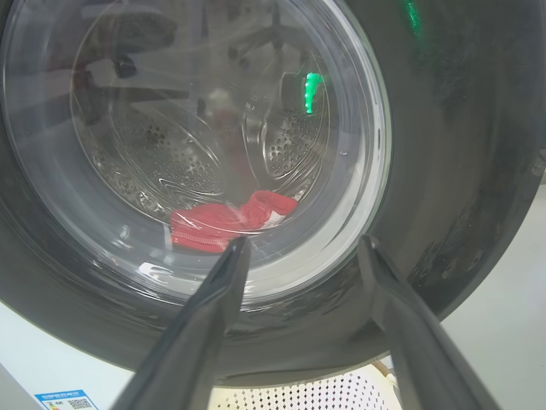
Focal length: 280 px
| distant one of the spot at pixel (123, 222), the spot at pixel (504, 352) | The spot at pixel (504, 352) |
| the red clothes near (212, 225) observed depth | 36.5 cm |
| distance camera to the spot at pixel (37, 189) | 26.8 cm |
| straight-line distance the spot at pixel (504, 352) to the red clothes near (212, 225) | 64.4 cm |
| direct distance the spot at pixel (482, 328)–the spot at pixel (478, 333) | 2.0 cm |
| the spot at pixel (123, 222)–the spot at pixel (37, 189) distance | 8.4 cm |
